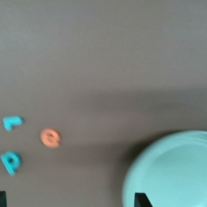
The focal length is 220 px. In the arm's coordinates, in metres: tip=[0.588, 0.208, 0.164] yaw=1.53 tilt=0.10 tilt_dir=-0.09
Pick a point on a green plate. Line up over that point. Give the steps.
Green plate: at (192, 179)
Where the gripper would land: (78, 134)
Error right in the image ≈ 0.177 m
Error up in the image ≈ -0.075 m
Image right, in the arm's axes = (cos(yaw), sin(yaw)) = (cos(1.53), sin(1.53)) = (0.041, 0.999)
Image up, in the arm's axes = (-sin(yaw), cos(yaw)) = (-0.999, 0.041)
Move = error right × image right + error up × image up = 0.177 × (0.041, 0.999) + (-0.075) × (-0.999, 0.041) = (0.082, 0.174) m
Target = tip + move = (0.588, 0.208) + (0.082, 0.174) = (0.670, 0.382) m
Distance to move = √(0.082² + 0.174²) = 0.192 m
Lined up already (within 0.02 m)? 0.192 ≥ 0.02, so no
